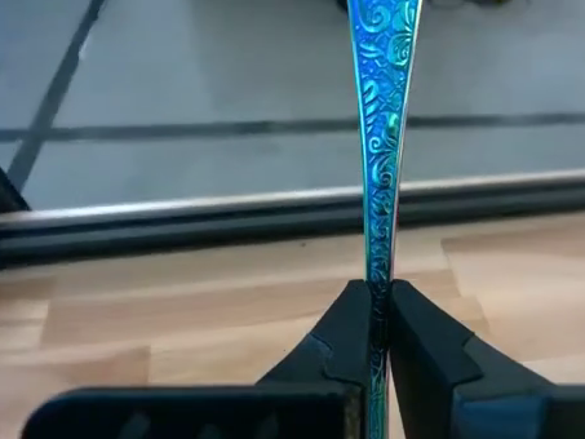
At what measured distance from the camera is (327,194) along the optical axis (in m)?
0.276

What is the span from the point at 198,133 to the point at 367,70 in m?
1.571

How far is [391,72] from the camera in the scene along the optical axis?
0.089m

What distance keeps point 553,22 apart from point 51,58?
2.560m

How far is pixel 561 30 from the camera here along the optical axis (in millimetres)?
2149

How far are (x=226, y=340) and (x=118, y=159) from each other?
1.421 m

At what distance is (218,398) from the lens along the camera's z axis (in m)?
0.036

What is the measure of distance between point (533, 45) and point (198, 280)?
2400 mm

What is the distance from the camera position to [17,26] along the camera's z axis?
2.148 metres

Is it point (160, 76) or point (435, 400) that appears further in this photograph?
point (160, 76)

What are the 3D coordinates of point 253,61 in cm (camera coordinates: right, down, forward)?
(-16.8, -70.8, 191.0)

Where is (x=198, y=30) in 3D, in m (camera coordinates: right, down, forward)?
(-0.451, -0.919, 2.101)

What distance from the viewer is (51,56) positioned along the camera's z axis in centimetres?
197.9

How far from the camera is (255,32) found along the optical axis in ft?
6.813

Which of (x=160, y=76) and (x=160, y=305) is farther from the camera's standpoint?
(x=160, y=76)

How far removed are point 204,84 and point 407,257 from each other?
170.9cm

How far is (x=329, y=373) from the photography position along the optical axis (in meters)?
0.060

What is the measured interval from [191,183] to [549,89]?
5.338 ft

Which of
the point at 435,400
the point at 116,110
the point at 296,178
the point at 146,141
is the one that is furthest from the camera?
the point at 116,110

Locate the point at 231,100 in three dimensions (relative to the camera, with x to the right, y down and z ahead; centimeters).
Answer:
(-23.9, -48.1, 172.8)

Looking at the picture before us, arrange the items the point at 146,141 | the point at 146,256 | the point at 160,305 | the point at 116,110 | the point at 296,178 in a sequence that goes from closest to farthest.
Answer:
1. the point at 160,305
2. the point at 146,256
3. the point at 296,178
4. the point at 146,141
5. the point at 116,110

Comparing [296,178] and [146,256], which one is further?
[296,178]

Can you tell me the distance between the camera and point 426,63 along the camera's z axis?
191.8cm
